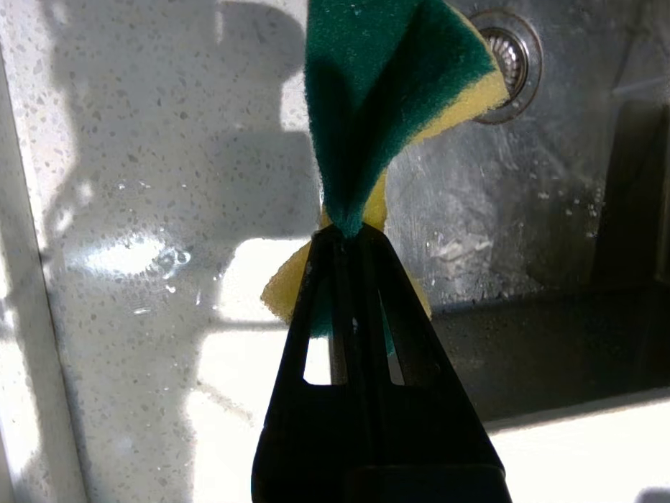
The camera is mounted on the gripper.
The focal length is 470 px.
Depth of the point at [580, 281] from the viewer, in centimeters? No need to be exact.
59 cm

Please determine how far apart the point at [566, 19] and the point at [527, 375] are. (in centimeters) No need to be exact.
39 cm

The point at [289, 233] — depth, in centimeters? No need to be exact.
27 cm

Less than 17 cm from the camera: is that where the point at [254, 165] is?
nope

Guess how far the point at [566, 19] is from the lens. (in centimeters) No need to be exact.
53 cm

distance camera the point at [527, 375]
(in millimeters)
416 mm

